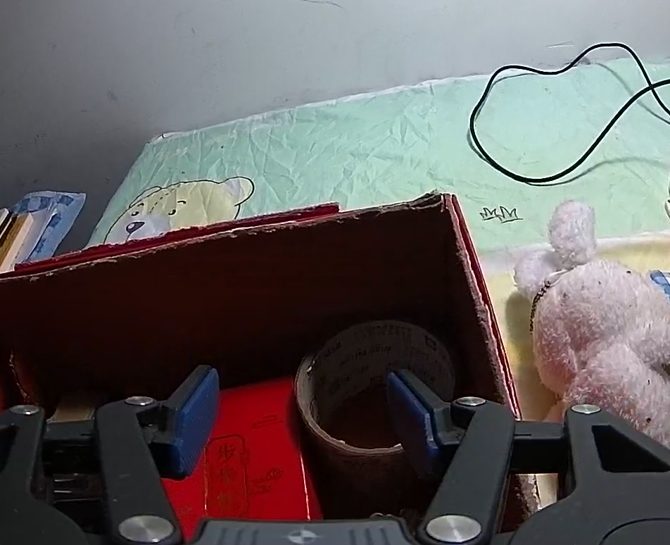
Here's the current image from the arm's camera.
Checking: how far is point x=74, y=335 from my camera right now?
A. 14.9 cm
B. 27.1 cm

B

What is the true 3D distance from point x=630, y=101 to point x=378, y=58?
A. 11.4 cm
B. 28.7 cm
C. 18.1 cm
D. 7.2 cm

B

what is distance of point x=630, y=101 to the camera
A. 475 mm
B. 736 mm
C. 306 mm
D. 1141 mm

A

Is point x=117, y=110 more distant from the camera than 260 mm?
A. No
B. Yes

B

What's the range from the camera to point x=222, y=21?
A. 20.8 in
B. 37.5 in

A

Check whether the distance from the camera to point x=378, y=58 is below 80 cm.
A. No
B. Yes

B

